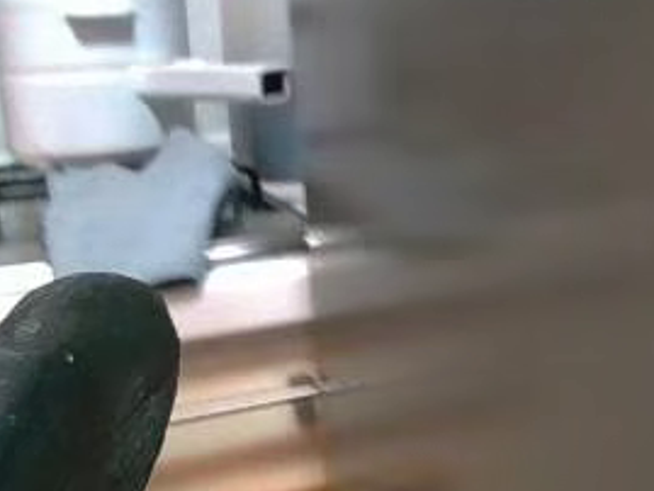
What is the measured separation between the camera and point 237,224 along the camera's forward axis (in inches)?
31.55

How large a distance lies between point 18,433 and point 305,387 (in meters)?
0.654

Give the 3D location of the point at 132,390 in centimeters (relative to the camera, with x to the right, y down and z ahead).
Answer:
(-1.8, 1.3, 9.2)

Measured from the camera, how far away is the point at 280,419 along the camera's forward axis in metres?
0.726

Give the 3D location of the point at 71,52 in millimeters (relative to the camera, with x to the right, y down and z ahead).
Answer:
(-229, -174, 905)

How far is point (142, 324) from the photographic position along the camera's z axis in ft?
0.314

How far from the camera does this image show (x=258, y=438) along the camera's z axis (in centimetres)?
72.3

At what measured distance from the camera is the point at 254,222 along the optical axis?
80.6 cm

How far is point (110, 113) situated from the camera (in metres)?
0.912

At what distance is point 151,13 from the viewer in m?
0.927

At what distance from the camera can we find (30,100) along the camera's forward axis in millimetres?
916

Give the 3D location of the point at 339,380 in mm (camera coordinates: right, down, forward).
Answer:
(9, 90, 654)

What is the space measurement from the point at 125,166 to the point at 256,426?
32.6 centimetres

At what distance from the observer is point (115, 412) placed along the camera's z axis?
0.087m
